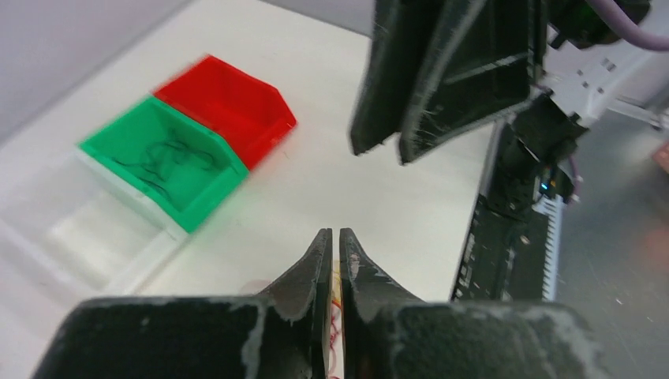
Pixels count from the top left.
> So how far away from us is pixel column 435, row 165 in this picture in cm? Answer in JSON.
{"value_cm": 57.2}
> So how far away from us is pixel column 244, row 256 in this picture in cm? Answer in JSON.
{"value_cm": 46.0}
> So how far away from us is pixel column 248, row 136 in this picture in cm? Answer in JSON.
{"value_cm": 56.6}
> So how far away from us is pixel column 241, row 24 in this picture in cm? Answer in JSON.
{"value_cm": 73.1}
> So how far away from us is pixel column 324, row 72 in this picture in cm? Answer in JSON.
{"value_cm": 67.1}
